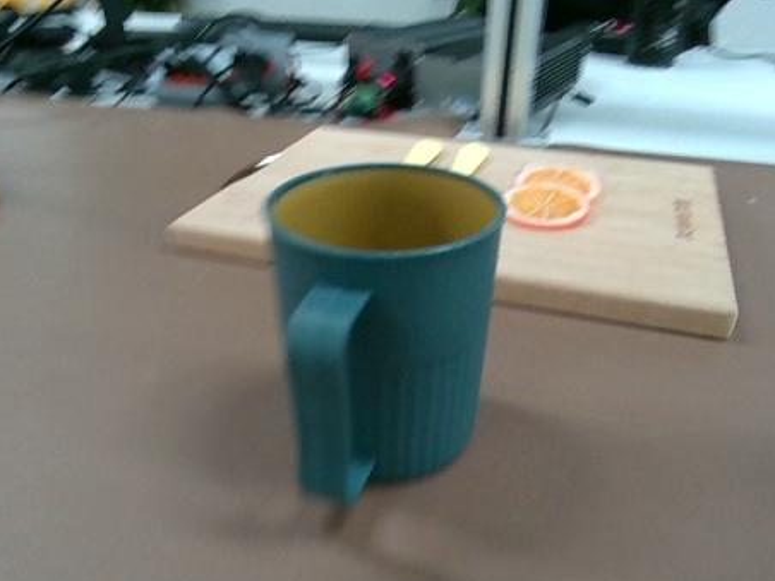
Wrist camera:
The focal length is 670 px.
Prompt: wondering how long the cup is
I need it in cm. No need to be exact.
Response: 12

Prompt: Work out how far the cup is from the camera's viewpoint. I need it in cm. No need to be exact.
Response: 21

